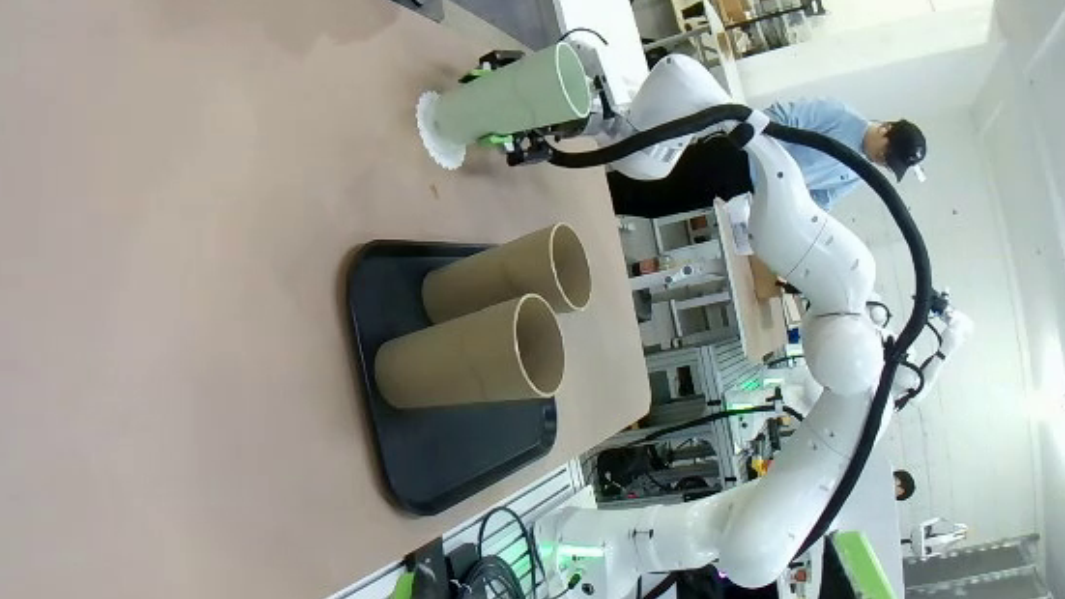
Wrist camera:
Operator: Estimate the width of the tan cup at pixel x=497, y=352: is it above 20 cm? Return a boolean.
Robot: False
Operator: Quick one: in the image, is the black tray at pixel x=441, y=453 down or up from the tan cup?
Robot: down
